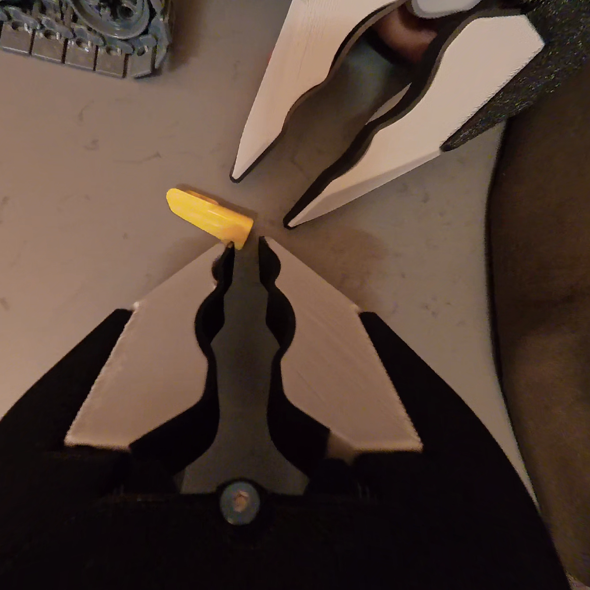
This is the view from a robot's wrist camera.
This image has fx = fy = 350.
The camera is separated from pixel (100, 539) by 2 in.
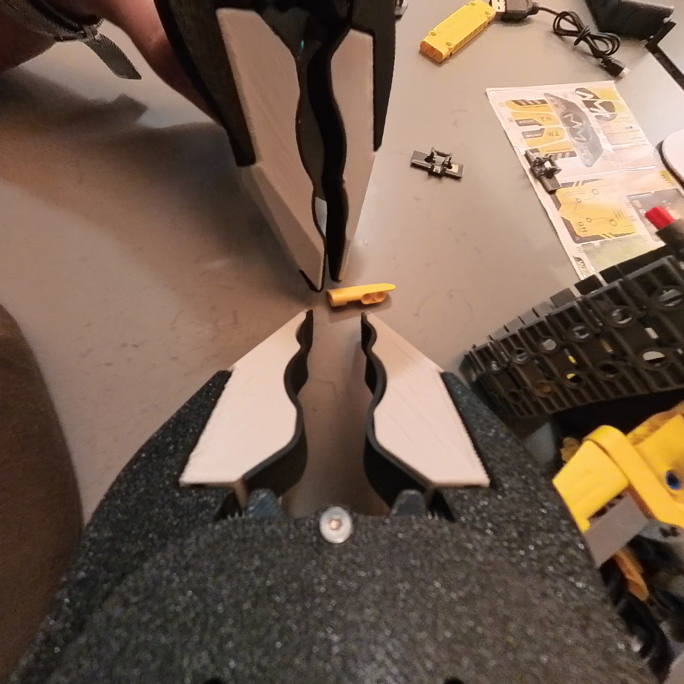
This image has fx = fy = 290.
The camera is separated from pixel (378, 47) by 5 in.
